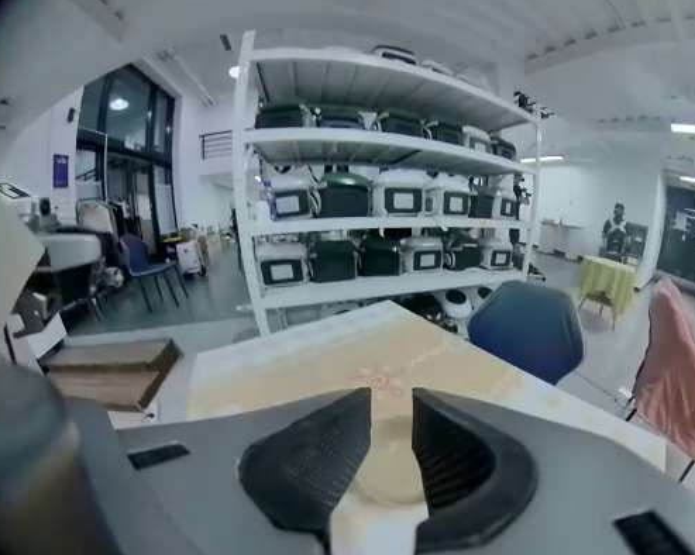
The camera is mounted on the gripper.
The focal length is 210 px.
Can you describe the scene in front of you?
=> My gripper is over a table with a pale, patterned top in a large indoor room with white walls. Beyond the table is a white metal shelving unit holding rows of dark green and white containers. There are chairs around the room and tall dark-framed windows on the left.
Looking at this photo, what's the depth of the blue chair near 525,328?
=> It's 0.60 meters away.
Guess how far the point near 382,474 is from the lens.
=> Its depth is about 0.21 meters.
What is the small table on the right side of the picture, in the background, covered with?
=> A yellow-green tablecloth
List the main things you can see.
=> Gripper, table, shelving unit, containers, chairs, windows, tablecloth
